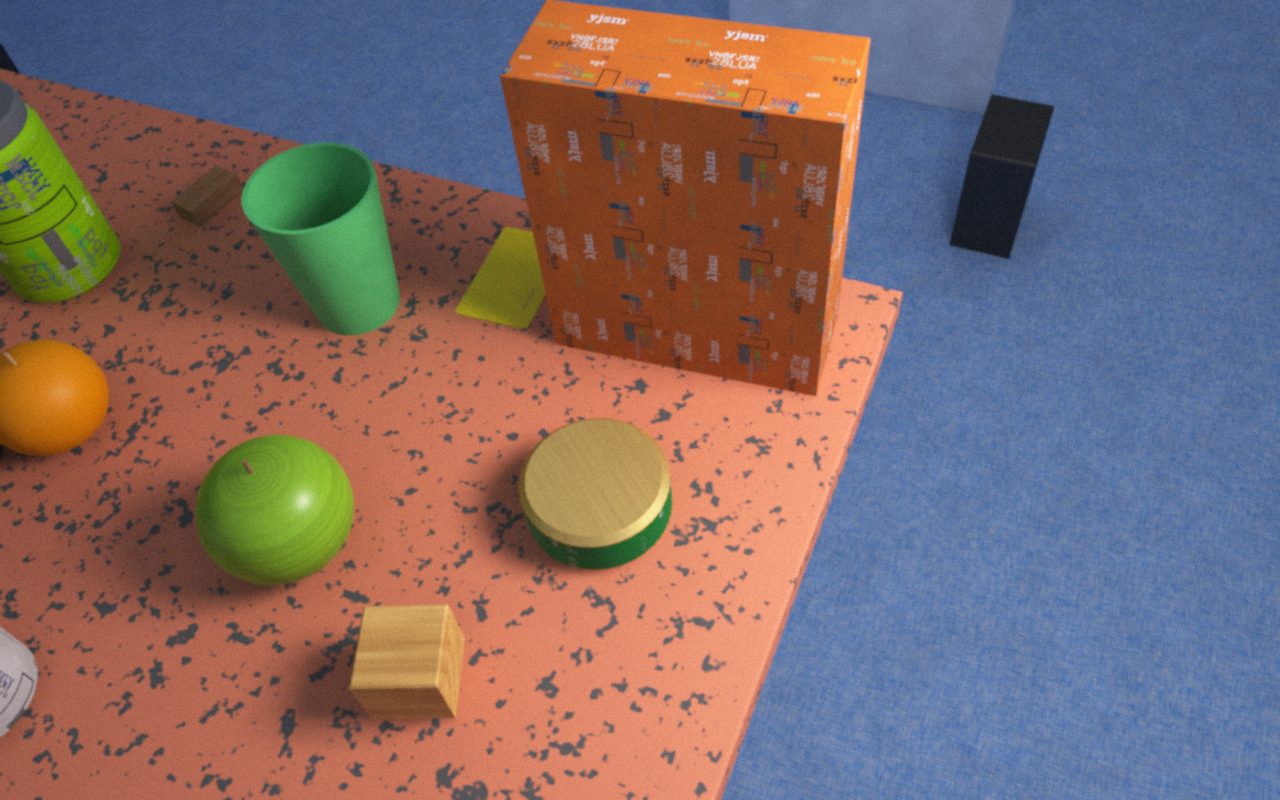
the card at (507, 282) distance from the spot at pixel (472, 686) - 28.9 centimetres
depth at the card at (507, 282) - 72.7 centimetres
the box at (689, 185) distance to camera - 54.3 centimetres
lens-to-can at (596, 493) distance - 57.9 centimetres
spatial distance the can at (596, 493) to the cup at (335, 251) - 22.1 centimetres
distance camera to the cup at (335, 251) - 63.7 centimetres
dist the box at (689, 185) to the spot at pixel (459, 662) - 27.7 centimetres
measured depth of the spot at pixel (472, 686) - 55.5 centimetres
